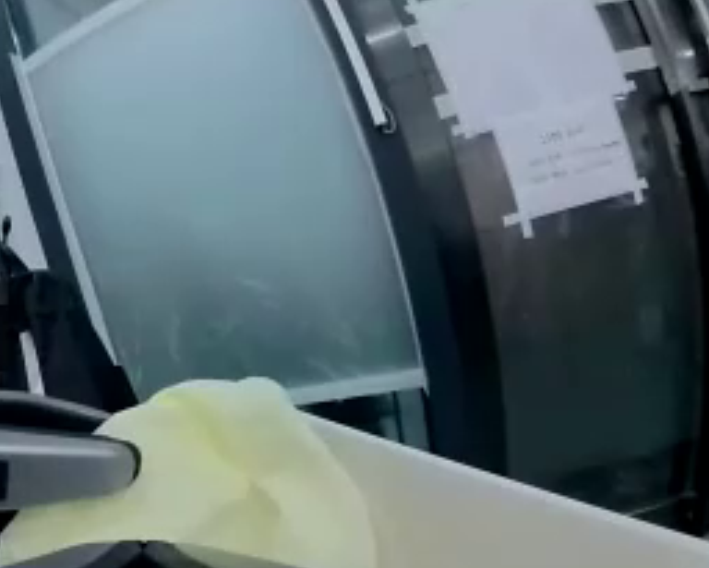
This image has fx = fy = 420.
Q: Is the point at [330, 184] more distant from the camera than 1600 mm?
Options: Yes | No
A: No
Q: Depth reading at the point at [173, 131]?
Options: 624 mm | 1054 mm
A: 1054 mm
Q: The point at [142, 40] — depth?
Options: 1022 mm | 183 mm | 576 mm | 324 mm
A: 1022 mm
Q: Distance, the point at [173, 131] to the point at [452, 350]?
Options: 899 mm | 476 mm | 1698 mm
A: 899 mm
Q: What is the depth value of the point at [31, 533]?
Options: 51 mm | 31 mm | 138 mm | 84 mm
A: 138 mm
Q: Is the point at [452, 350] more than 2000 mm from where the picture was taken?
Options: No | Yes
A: No
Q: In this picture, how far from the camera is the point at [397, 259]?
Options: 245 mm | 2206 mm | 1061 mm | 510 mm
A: 1061 mm
